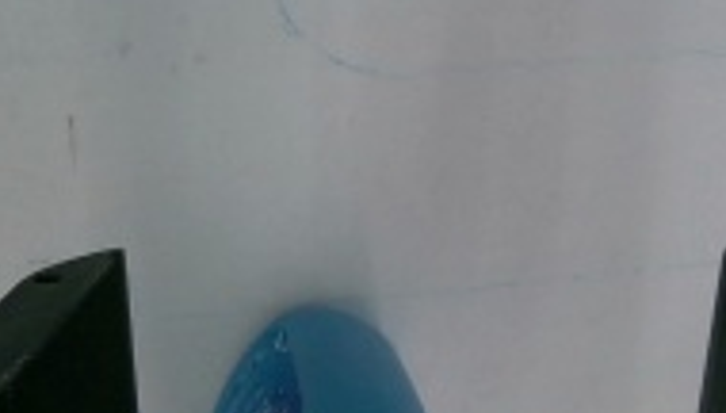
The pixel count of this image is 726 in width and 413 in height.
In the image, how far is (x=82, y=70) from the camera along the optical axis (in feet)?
0.807

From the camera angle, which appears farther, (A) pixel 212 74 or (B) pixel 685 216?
(B) pixel 685 216

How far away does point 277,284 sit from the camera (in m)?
0.268

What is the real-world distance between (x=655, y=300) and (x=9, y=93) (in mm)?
220

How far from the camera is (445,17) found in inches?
10.17

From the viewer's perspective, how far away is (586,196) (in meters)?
0.277

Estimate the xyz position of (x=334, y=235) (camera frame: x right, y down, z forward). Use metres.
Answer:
(-0.009, 0.010, 0.267)

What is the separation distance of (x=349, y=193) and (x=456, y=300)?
5.2cm

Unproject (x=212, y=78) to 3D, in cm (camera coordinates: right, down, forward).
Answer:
(-4.5, -3.8, 25.2)

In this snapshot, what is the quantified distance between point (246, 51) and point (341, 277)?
7.7 centimetres

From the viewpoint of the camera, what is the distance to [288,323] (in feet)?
0.851

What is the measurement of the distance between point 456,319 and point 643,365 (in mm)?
71

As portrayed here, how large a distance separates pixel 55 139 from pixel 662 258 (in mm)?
202

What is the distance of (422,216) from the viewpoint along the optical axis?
10.63 inches

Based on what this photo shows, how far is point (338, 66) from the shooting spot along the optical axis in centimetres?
25.7

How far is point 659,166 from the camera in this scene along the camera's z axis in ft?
0.913

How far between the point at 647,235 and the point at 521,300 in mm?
48

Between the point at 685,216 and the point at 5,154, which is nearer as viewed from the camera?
the point at 5,154

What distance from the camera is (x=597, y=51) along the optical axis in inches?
10.52

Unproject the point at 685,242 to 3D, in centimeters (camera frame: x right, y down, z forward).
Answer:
(11.0, 1.3, 28.5)

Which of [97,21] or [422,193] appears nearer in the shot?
[97,21]
